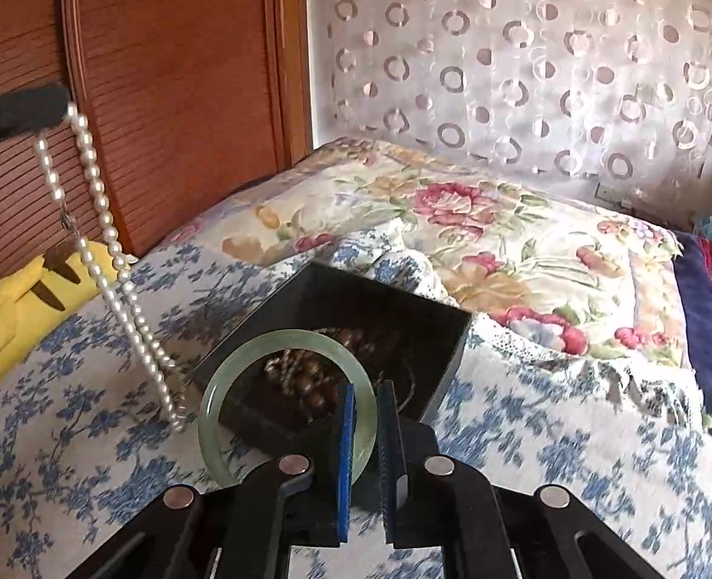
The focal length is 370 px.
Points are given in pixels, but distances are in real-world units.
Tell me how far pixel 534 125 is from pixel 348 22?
1.17 metres

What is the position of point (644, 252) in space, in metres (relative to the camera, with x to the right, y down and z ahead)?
(0.863, -0.119, 0.862)

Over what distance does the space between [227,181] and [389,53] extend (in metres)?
1.26

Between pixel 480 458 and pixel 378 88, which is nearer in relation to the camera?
pixel 480 458

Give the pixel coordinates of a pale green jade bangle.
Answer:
(223, 395)

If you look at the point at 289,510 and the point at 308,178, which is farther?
the point at 308,178

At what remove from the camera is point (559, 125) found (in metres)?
1.53

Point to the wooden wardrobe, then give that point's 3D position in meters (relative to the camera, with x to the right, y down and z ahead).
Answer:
(157, 45), at (-0.520, -0.638, 0.710)

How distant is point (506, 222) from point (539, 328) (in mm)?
439

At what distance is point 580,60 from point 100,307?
198.2 centimetres

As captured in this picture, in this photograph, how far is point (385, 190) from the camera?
44.98 inches

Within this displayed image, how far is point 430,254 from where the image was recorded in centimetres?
85.7

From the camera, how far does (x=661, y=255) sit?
33.38 inches

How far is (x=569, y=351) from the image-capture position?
58.8 centimetres

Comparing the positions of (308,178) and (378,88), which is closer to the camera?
(308,178)

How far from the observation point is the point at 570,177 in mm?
1651

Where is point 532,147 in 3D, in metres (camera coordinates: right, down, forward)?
(0.912, -0.745, 1.675)

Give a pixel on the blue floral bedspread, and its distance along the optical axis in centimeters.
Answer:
(67,437), 21.1 centimeters

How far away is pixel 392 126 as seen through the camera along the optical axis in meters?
2.00

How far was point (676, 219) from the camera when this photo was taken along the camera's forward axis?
138.7 centimetres
